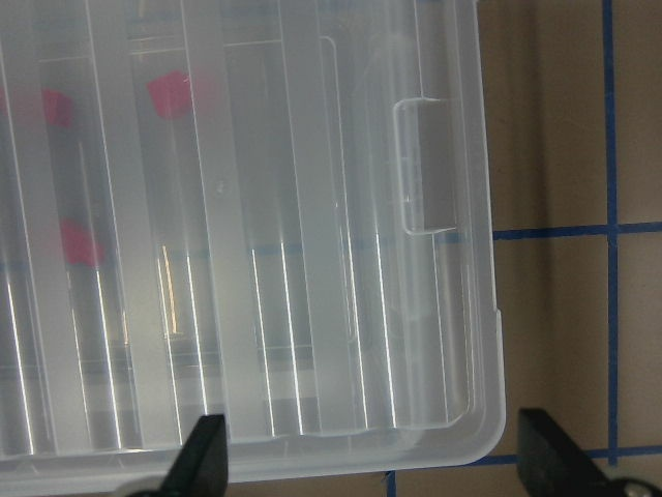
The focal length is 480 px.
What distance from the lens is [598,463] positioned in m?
0.516

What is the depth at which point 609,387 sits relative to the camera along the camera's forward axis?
1.667ft

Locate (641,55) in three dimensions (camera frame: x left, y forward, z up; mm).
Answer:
(-311, 481, 195)

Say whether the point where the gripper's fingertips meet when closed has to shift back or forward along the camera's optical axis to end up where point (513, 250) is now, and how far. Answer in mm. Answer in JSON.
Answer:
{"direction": "forward", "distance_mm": 337}

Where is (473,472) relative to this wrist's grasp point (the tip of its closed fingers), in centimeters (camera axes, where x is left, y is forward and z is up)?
(-13.9, 35.6, -18.3)

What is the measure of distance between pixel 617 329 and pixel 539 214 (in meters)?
0.148

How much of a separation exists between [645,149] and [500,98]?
0.159 meters

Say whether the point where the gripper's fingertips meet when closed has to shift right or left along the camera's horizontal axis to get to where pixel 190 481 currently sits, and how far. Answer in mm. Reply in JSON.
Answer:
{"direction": "left", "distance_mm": 45}

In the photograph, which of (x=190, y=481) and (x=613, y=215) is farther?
(x=613, y=215)

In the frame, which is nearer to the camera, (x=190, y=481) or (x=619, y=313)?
(x=190, y=481)

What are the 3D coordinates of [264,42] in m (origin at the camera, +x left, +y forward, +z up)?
(0.059, 0.410, 0.175)

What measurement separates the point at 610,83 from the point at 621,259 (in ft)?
0.588

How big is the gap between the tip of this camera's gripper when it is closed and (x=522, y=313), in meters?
0.390

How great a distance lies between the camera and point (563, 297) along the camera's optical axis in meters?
0.501

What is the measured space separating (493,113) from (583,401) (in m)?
0.317

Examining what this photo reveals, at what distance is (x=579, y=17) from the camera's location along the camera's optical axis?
478 millimetres

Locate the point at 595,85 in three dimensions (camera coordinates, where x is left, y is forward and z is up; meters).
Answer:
(-0.264, 0.484, 0.164)

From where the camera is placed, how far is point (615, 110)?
1.593 ft

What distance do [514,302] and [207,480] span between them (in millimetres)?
438

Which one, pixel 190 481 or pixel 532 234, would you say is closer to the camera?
pixel 190 481

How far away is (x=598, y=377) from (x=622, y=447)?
0.084 metres

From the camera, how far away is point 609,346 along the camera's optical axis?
505 millimetres

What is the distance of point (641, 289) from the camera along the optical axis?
0.500m

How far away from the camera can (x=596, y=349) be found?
0.505 meters

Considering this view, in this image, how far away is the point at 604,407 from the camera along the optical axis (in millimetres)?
510
